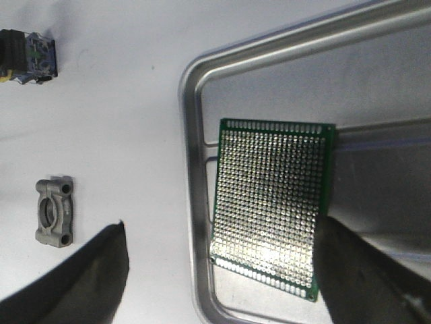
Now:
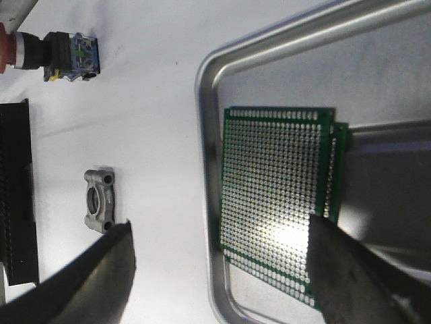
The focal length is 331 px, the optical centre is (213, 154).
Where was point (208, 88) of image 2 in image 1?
[191, 94]
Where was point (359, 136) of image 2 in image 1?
[346, 136]
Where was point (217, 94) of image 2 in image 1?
[201, 99]
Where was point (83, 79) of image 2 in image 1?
[37, 82]
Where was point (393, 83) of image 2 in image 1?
[376, 89]
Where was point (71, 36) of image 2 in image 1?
[26, 36]
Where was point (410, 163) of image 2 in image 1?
[392, 158]
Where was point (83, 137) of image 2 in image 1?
[33, 145]
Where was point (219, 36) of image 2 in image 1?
[202, 43]
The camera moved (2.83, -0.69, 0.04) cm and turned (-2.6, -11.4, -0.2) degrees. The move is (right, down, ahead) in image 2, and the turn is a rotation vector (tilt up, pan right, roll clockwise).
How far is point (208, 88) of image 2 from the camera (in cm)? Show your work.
In image 1: (191, 94)
Lens distortion: small
With the camera's turn undone = (191, 94) rotated by (2.6, 11.4, 0.2) degrees = (258, 78)
Disparity in x = 258 - 208 = 50 px
Pixels from centre = 258 - 213 = 45 px
Depth = (focal length · move right - pixels from centre · move ahead) / disparity = (331 · 2.83 - 45 · 0.04) / 50 = (936.73 - 1.8) / 50 = 934.93 / 50 = 18.7 cm
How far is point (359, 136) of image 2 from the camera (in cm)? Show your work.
In image 1: (346, 136)
Lens distortion: small
With the camera's turn undone = (346, 136) rotated by (2.6, 11.4, 0.2) degrees = (431, 119)
Disparity in x = 431 - 359 = 72 px
Pixels from centre = 431 - 213 = 218 px
Depth = (focal length · move right - pixels from centre · move ahead) / disparity = (331 · 2.83 - 218 · 0.04) / 72 = (936.73 - 8.72) / 72 = 928.01 / 72 = 12.9 cm
